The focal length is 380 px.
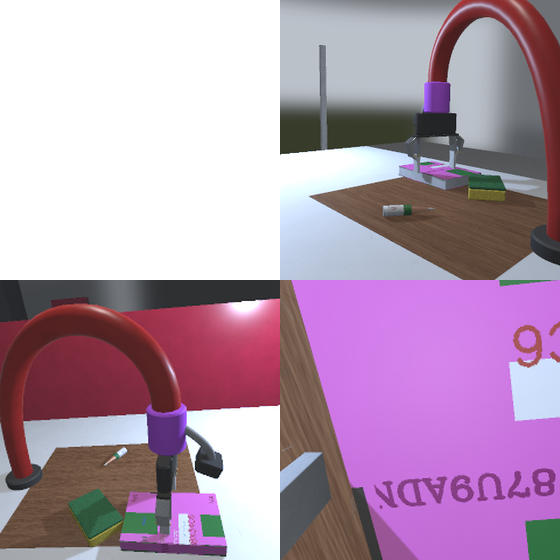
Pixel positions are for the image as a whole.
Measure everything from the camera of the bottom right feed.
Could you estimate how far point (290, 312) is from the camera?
0.150 m

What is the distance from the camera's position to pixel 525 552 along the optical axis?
5.41 inches

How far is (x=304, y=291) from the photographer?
119mm

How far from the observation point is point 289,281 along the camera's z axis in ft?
0.477

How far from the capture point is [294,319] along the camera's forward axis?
0.494ft

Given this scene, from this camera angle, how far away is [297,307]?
14.8cm
